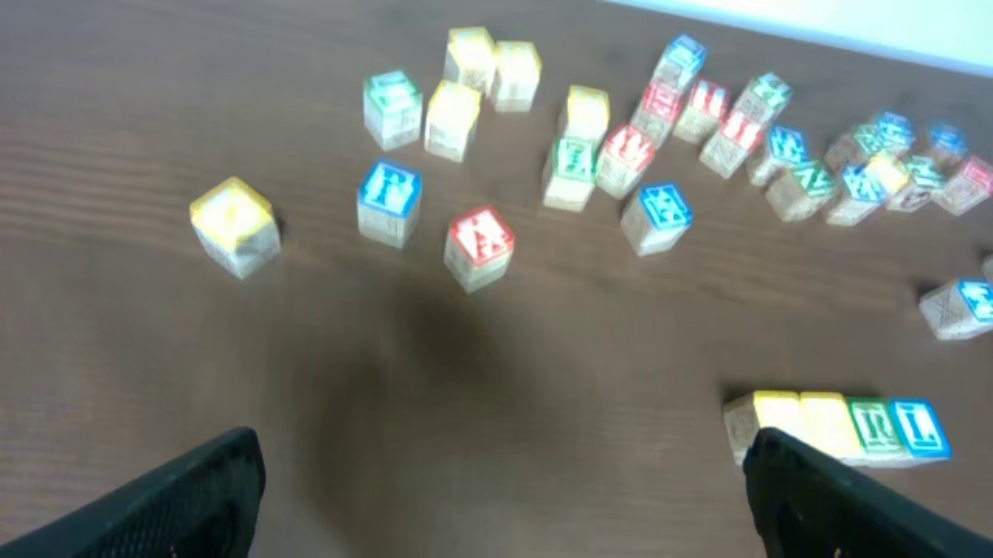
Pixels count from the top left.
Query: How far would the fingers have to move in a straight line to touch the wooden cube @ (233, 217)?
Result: 23.1 cm
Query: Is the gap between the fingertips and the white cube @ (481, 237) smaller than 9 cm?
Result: no
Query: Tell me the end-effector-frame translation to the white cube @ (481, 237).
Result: left by 1.0 cm / down by 3.5 cm / forward by 20.2 cm
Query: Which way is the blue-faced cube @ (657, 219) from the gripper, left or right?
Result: right
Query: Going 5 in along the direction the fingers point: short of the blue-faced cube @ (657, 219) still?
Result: yes
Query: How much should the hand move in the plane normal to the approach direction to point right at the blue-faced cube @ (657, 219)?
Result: right by 10.2 cm / down by 3.7 cm
